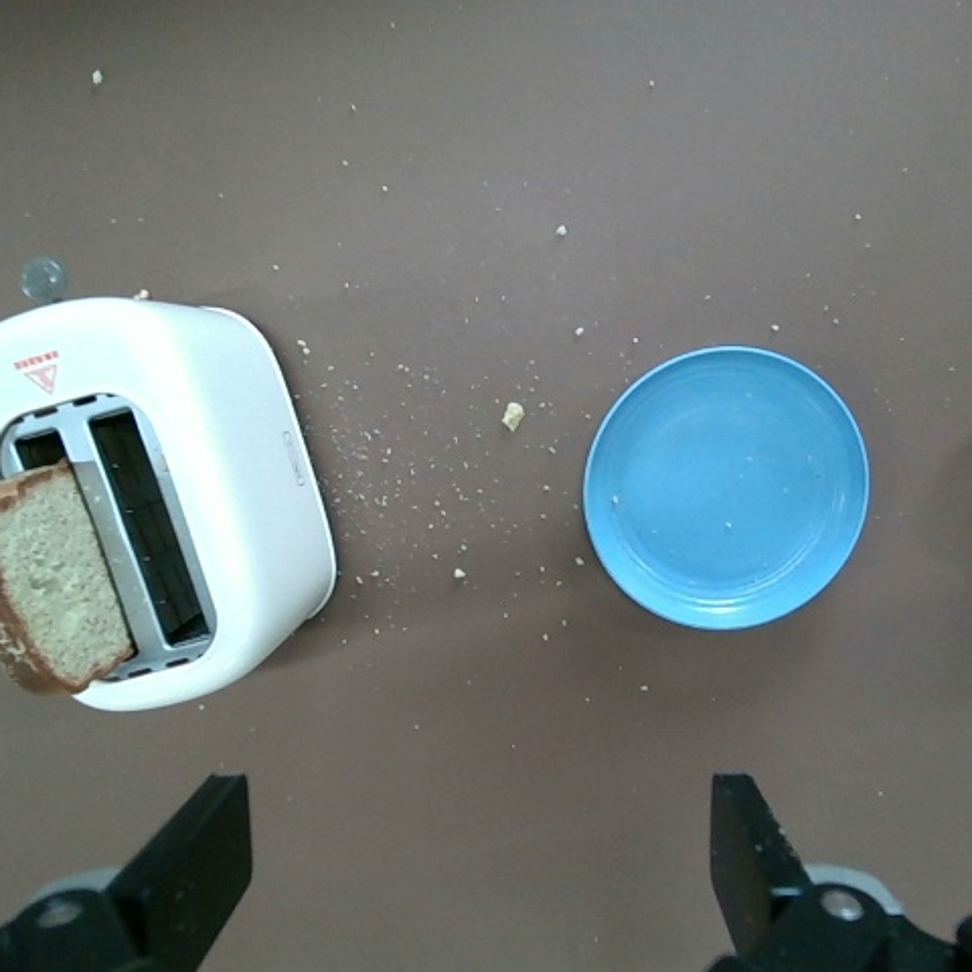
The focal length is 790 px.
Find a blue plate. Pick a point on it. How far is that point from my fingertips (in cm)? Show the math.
Where the fingertips would meet: pixel (484, 791), depth ≈ 16.4 cm
Blue plate: pixel (725, 470), depth ≈ 55.7 cm
Ahead = object depth - fingertip depth = 55.7 - 16.4 = 39.3 cm
Right of the fingertips ≈ 14.7 cm
Down from the fingertips ≈ -7.9 cm
Straight-line distance = √(ahead² + right² + down²) = √(39.3² + 14.7² + (-7.9)²) = 42.7 cm
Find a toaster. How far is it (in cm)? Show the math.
Location: (165, 399)
Edge pixels: (84, 300), (214, 688)
Apparent size = √((214 - 84)² + (688 - 300)²) = 409 px
Actual size ≈ 21.3 cm
Depth = focal length × actual size / apparent size = 790 × 21.3 / 409 = 41.1 cm
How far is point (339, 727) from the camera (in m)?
0.597
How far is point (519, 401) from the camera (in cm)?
55.7
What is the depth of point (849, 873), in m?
0.588
